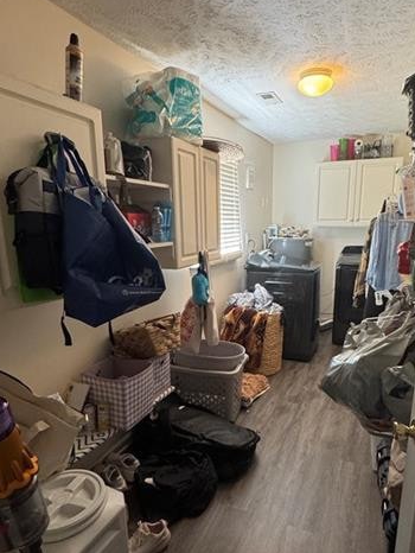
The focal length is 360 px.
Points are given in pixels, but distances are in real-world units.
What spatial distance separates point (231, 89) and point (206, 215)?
1005mm

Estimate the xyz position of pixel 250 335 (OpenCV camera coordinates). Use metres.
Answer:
(0.42, 0.58, 3.41)

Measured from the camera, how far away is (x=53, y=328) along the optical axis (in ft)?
5.98

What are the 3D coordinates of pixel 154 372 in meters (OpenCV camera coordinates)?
(-0.29, 0.55, 2.04)

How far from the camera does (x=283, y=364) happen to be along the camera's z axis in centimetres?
366

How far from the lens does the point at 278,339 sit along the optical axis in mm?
3489

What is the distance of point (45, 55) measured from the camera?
69.7 inches

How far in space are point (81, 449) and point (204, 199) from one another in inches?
65.8

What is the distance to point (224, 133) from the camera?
3.47 m

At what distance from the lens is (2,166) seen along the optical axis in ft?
4.20

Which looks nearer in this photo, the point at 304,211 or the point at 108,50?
the point at 108,50

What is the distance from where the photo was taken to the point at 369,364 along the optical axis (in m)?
1.36

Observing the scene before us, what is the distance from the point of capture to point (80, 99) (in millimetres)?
1590

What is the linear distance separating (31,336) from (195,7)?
1.67m

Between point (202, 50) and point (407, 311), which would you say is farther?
point (202, 50)

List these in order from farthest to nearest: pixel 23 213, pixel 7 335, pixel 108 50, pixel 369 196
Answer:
pixel 369 196 > pixel 108 50 > pixel 7 335 > pixel 23 213

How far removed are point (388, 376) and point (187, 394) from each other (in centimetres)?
164

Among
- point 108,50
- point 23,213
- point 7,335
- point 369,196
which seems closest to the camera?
point 23,213

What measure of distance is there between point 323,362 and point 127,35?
3.15m

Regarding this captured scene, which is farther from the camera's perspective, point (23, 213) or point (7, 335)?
point (7, 335)

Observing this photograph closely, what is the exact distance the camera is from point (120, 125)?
2222 millimetres

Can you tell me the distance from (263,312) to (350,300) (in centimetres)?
115

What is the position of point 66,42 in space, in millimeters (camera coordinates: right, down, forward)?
(-656, -1092, 1880)
